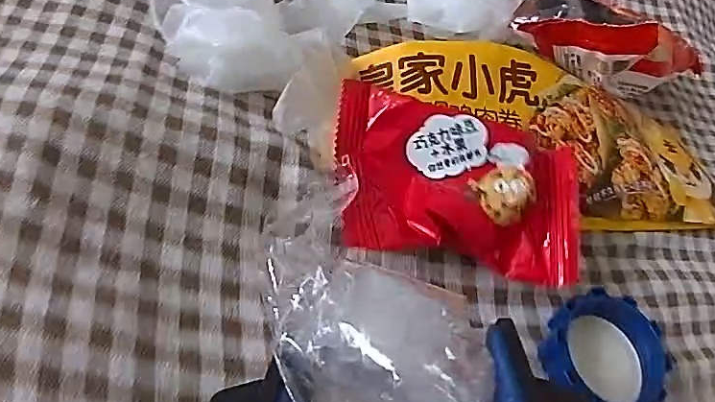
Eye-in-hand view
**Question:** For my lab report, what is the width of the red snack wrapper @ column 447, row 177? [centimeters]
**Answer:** approximately 4.9 cm

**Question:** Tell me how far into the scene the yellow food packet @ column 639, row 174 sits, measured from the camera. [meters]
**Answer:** approximately 0.259 m

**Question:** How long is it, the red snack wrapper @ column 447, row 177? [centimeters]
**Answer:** approximately 8.6 cm

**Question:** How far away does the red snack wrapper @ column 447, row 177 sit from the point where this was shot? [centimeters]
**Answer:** approximately 19.9 cm

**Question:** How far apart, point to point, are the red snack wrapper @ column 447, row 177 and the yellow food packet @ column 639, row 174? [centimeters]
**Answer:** approximately 11.4 cm

